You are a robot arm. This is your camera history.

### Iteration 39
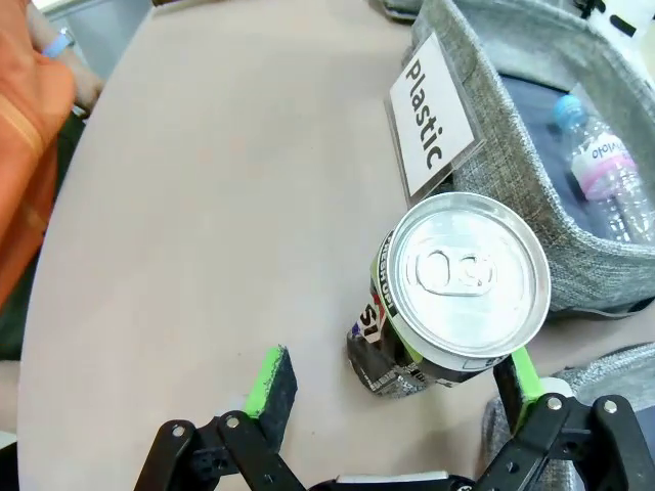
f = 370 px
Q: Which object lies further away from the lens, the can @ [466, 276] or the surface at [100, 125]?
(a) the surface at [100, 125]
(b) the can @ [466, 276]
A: a
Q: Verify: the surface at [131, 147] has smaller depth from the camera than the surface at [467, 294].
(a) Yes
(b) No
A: b
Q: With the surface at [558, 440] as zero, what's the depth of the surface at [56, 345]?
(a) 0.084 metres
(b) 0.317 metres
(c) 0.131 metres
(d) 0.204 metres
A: c
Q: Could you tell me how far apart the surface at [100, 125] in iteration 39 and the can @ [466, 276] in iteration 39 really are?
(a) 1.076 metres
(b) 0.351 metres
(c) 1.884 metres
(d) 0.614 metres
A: b

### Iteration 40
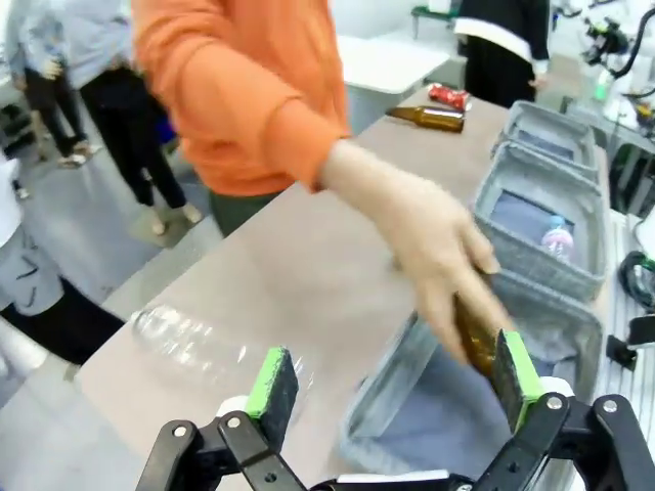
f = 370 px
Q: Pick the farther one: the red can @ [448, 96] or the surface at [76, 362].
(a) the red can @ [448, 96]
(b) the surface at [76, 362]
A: b
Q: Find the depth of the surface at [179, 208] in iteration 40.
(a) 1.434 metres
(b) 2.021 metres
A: b
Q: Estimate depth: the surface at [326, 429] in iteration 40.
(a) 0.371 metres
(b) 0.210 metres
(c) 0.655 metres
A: a
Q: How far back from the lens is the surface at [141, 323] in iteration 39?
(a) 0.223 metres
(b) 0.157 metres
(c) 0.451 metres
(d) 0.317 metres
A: a
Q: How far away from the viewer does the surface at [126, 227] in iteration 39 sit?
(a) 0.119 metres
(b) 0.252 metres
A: b
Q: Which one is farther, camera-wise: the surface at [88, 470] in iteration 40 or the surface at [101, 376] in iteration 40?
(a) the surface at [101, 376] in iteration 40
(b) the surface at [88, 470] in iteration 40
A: b
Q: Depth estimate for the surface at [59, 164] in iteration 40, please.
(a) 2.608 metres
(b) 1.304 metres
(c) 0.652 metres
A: a
